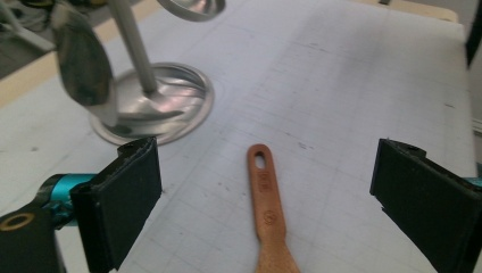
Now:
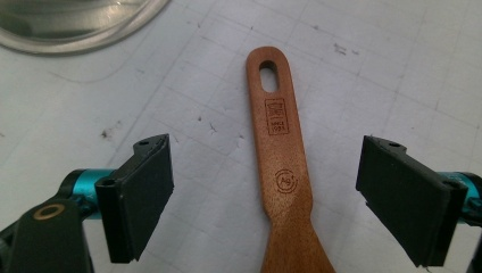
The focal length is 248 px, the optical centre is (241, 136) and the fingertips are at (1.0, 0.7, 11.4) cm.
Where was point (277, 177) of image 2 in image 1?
[264, 215]
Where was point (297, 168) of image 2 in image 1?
[276, 210]
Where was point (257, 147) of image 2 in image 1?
[253, 198]
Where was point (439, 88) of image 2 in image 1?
[362, 167]
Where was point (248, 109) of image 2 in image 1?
[248, 178]
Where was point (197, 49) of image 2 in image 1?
[219, 145]
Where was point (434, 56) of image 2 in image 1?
[358, 149]
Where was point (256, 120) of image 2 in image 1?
[252, 183]
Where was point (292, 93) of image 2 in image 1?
[273, 169]
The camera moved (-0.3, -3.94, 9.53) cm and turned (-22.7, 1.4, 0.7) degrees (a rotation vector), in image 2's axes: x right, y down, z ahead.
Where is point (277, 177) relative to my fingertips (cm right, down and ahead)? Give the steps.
In image 1: (264, 215)
Lens distortion: small
With the camera's turn undone = (264, 215) rotated by (22.7, -1.4, -0.7) degrees = (257, 114)
Parallax in y = 114 - 177 = -63 px
Pixels from centre = 114 - 136 = -22 px
Depth = (focal length * move down - pixels from centre * move ahead) / parallax = (248 * (-3.94) - (-22) * 9.53) / (-63) = (-977.12 - (-209.66)) / (-63) = -767.46 / (-63) = 12.2 cm
Right of the camera = (x - centre x) * depth / focal length = (277 - 241) * 12.2 / 248 = 1.8 cm
Down from the camera = (y - centre y) * depth / focal length = (177 - 136) * 12.2 / 248 = 2.0 cm
Offset = (right, down, depth) - fingertips = (1.8, 2.0, 12.2) - (1.0, 0.7, 11.4) = (0.8, 1.3, 0.8) cm
Between the fingers? maybe
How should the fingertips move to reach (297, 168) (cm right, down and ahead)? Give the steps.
In image 1: (276, 210)
Lens distortion: small
With the camera's turn undone = (276, 210) rotated by (22.7, -1.4, -0.7) degrees = (269, 109)
Parallax in y = 109 - 168 = -59 px
Pixels from centre = 109 - 136 = -27 px
Depth = (focal length * move down - pixels from centre * move ahead) / parallax = (248 * (-3.94) - (-27) * 9.53) / (-59) = (-977.12 - (-257.31)) / (-59) = -719.81 / (-59) = 12.2 cm
Right of the camera = (x - centre x) * depth / focal length = (297 - 241) * 12.2 / 248 = 2.8 cm
Down from the camera = (y - centre y) * depth / focal length = (168 - 136) * 12.2 / 248 = 1.6 cm
Offset = (right, down, depth) - fingertips = (2.8, 1.6, 12.2) - (1.0, 0.7, 11.4) = (1.8, 0.9, 0.8) cm
Between the fingers? maybe
